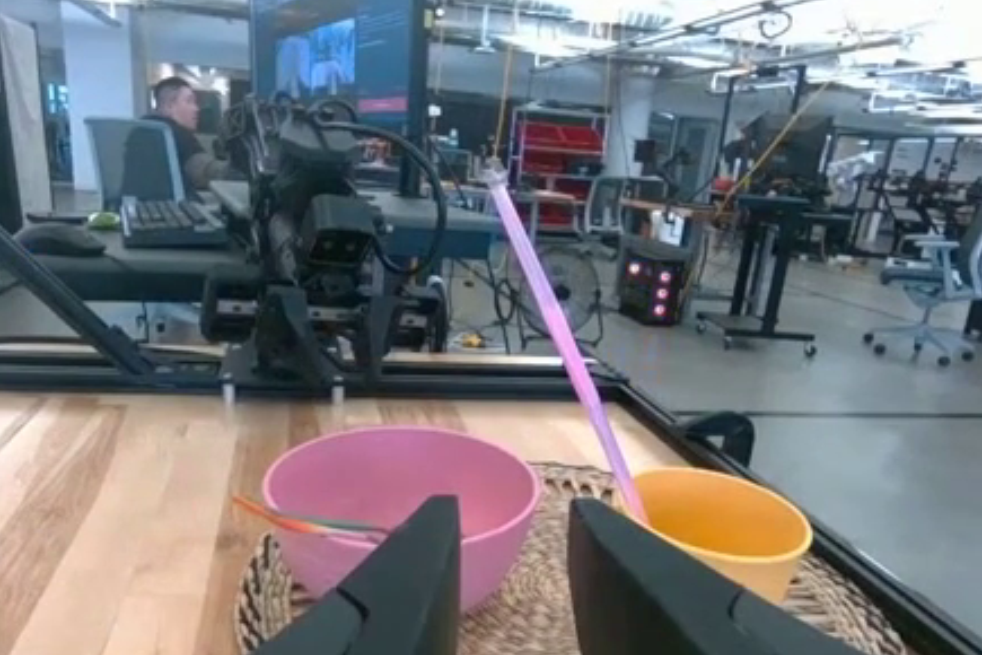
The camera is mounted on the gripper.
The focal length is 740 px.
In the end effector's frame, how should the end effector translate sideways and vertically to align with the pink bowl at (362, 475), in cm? 6.5 cm to the left, 15.2 cm down
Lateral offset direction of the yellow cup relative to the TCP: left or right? right
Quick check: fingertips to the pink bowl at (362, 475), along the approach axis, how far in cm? 32.0 cm
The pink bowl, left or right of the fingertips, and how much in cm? 6.5 cm to the left
